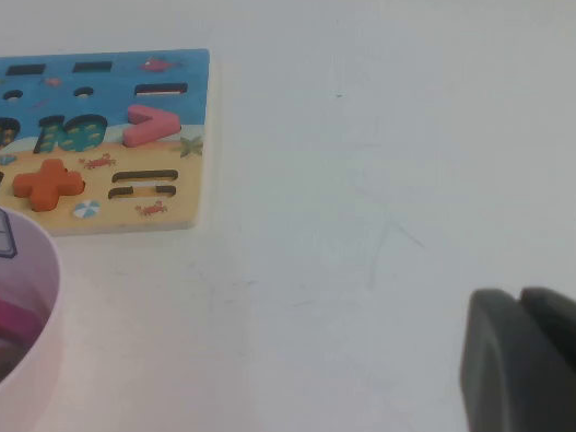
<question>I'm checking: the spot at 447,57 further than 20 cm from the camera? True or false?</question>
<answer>true</answer>
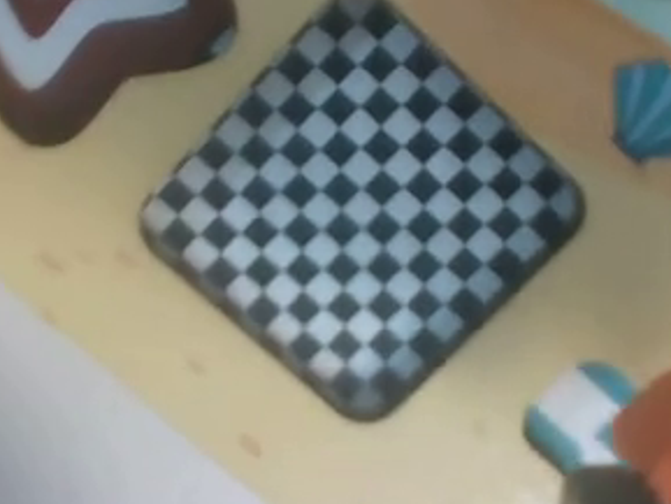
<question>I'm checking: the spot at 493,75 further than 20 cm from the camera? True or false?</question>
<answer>false</answer>
